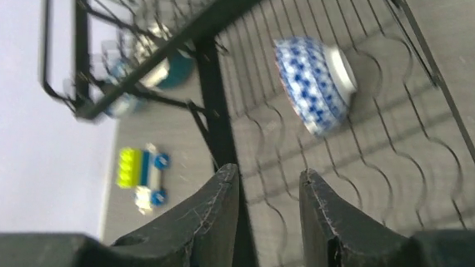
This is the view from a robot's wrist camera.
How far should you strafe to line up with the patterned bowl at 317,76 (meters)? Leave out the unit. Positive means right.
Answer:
0.045
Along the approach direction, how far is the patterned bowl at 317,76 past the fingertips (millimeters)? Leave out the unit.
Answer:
185
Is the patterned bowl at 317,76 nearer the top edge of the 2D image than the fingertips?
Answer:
yes
